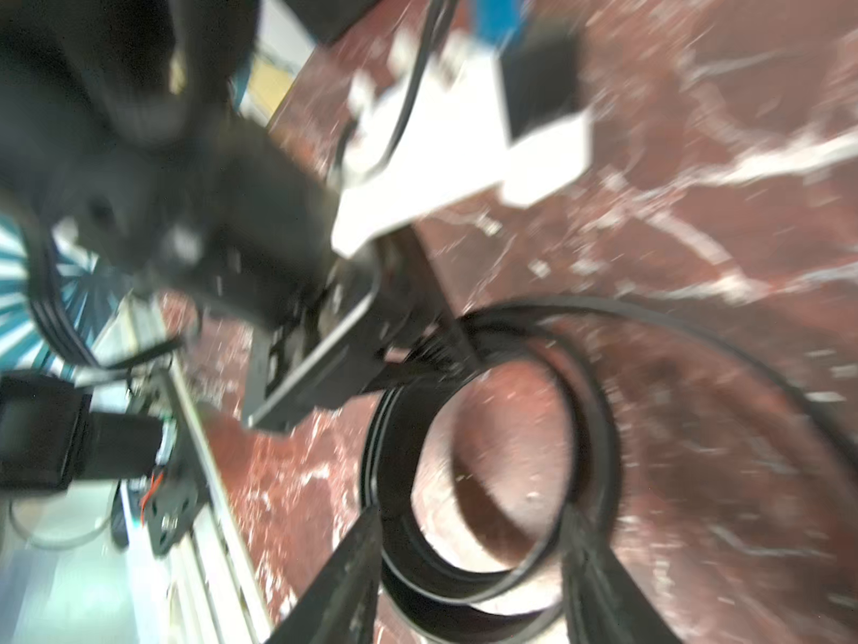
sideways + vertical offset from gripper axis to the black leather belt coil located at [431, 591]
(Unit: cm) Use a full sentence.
In the tool frame, pointing the fingers straight at the black leather belt coil located at [431, 591] calls for a shift of 1.8 cm to the left and 10.1 cm down.

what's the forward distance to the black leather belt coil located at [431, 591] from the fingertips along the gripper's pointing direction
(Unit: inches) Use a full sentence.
Measured along the approach axis, the fingertips are short of the black leather belt coil located at [431, 591] by 1.5 in.

